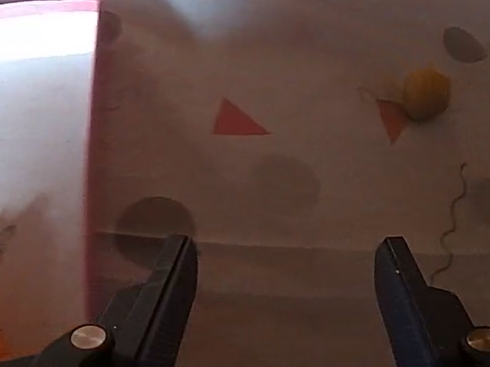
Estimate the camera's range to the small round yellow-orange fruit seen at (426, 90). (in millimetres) 227 millimetres.
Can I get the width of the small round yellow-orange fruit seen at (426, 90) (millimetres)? 25 millimetres.
